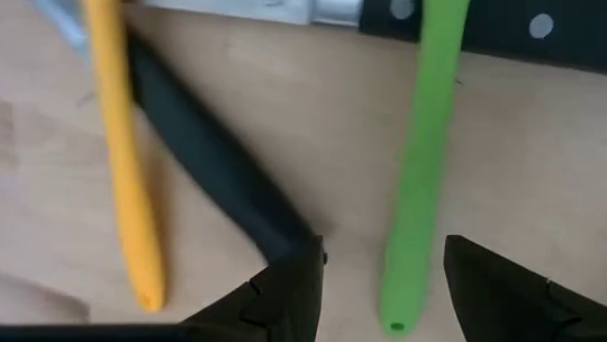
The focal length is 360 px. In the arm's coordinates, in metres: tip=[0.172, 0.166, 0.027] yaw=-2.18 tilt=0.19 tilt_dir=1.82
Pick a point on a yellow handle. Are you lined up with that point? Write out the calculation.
Yellow handle: pixel (128, 162)
Spot straight below the gripper: (386, 195)
Error right in the picture ≈ -0.091 m
Error up in the picture ≈ 0.016 m
Picture right, in the arm's axes = (cos(yaw), sin(yaw)) = (cos(-2.18), sin(-2.18)) = (-0.572, -0.820)
Picture up, in the arm's axes = (-sin(yaw), cos(yaw)) = (0.820, -0.572)
Move = error right × picture right + error up × picture up = -0.091 × (-0.572, -0.820) + 0.016 × (0.820, -0.572) = (0.065, 0.065) m
Target = tip + move = (0.172, 0.166) + (0.065, 0.065) = (0.237, 0.231) m
Distance to move = √(0.065² + 0.065²) = 0.092 m
Lined up (within 0.02 m)? 0.092 ≥ 0.02, so no
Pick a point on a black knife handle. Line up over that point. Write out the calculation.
Black knife handle: pixel (549, 30)
Spot straight below the gripper: (386, 195)
Error right in the picture ≈ 0.041 m
Error up in the picture ≈ 0.059 m
Picture right, in the arm's axes = (cos(yaw), sin(yaw)) = (cos(-2.18), sin(-2.18)) = (-0.572, -0.820)
Picture up, in the arm's axes = (-sin(yaw), cos(yaw)) = (0.820, -0.572)
Move = error right × picture right + error up × picture up = 0.041 × (-0.572, -0.820) + 0.059 × (0.820, -0.572) = (0.025, -0.067) m
Target = tip + move = (0.172, 0.166) + (0.025, -0.067) = (0.197, 0.099) m
Distance to move = √(0.025² + (-0.067)²) = 0.072 m
Lined up before the move (within 0.02 m)? 0.072 ≥ 0.02, so no
